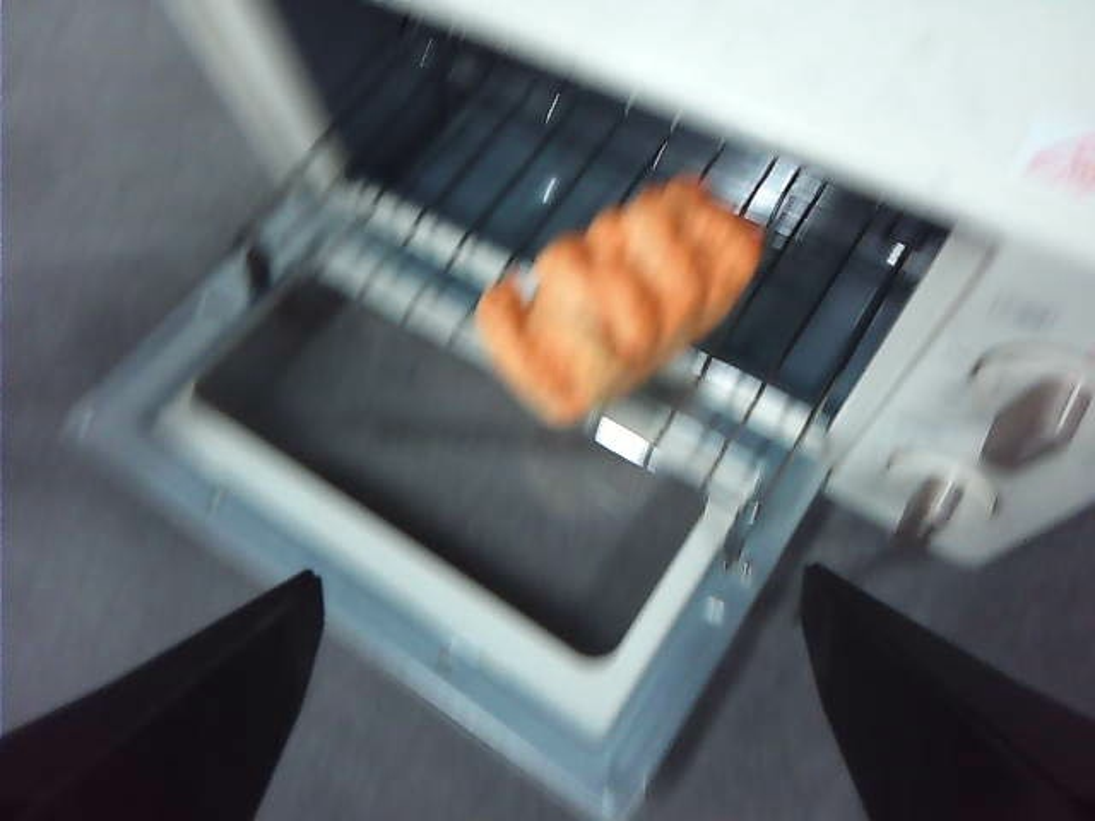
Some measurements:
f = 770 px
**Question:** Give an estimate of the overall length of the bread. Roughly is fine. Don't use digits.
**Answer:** Ten centimetres.

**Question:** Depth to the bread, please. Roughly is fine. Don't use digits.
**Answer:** Twenty-six centimetres.

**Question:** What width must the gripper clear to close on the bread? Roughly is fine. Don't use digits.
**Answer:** Five centimetres.

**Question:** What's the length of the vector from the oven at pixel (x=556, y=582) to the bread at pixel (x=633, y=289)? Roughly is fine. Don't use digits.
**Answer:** Fifteen centimetres.

